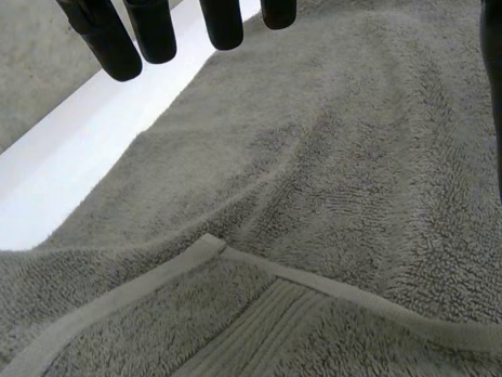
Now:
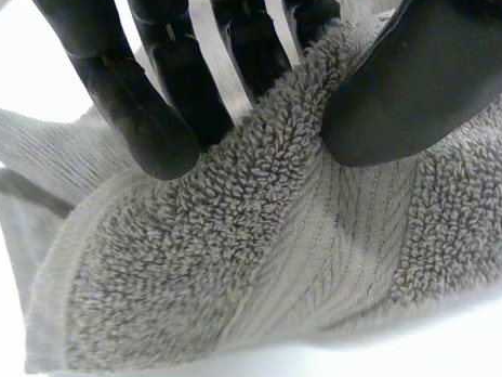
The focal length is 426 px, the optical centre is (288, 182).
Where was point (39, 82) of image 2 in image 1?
[29, 207]
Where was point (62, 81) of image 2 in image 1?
[48, 206]
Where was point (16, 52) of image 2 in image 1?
[18, 179]
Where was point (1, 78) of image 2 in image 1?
out of view
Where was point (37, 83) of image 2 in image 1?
[27, 208]
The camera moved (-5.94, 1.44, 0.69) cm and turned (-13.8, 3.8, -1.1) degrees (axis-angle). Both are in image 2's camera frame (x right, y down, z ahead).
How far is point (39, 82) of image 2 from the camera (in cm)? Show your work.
Match in image 1: (29, 207)
Lens distortion: small
With the camera's turn undone = (29, 207) rotated by (13.8, -3.8, 1.1) degrees = (-16, 97)
Disparity in x = -16 - 39 = -55 px
Pixels from centre = -16 - 288 = -304 px
Depth = (focal length × move right - pixels from centre × move ahead) / disparity = (426 × (-5.94) - (-304) × 0.69) / (-55) = (-2530.44 - (-209.76)) / (-55) = -2320.68 / (-55) = 42.2 cm
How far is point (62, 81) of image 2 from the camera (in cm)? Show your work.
Match in image 1: (48, 206)
Lens distortion: small
With the camera's turn undone = (48, 206) rotated by (13.8, -3.8, 1.1) degrees = (5, 96)
Disparity in x = 5 - 62 = -57 px
Pixels from centre = 5 - 288 = -283 px
Depth = (focal length × move right - pixels from centre × move ahead) / disparity = (426 × (-5.94) - (-283) × 0.69) / (-57) = (-2530.44 - (-195.27)) / (-57) = -2335.17 / (-57) = 41.0 cm
